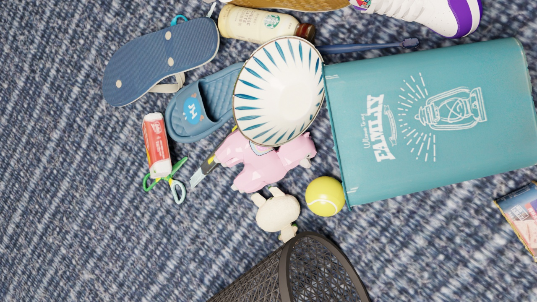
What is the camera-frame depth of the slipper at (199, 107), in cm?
69.9
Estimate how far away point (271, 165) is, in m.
0.62
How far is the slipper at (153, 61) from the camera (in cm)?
73.0
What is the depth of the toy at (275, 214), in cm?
66.8
